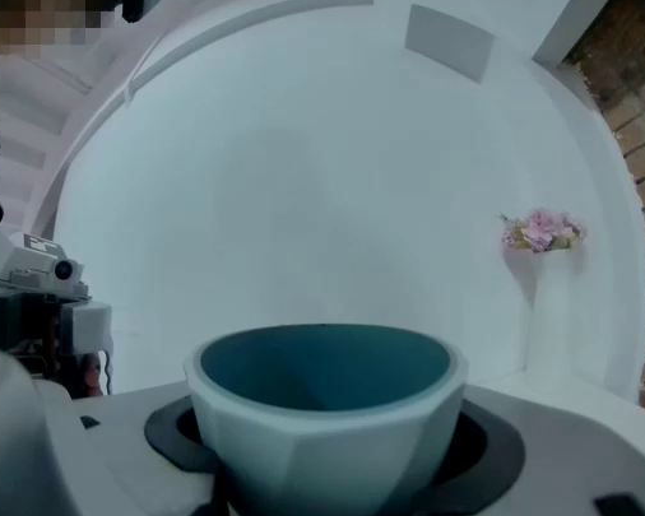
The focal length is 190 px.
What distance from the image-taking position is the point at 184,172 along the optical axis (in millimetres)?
411

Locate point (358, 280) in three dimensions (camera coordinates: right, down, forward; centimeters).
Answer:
(6.1, 3.8, 31.7)

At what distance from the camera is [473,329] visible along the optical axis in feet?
0.90

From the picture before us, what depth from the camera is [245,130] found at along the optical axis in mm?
392

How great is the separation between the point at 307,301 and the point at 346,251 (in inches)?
4.26

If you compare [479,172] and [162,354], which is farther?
[162,354]

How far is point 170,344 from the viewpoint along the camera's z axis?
1.204 ft

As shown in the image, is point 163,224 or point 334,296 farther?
point 163,224

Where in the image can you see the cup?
[320,432]

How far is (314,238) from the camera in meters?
0.34

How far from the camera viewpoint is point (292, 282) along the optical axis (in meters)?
0.34

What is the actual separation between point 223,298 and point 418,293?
1.193 feet

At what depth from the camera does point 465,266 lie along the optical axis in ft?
0.95

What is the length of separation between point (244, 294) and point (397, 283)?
279mm

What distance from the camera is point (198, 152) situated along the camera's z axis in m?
0.41

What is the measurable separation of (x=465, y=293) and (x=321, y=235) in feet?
0.90

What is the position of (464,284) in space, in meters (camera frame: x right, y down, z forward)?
(0.247, 0.042, 0.286)
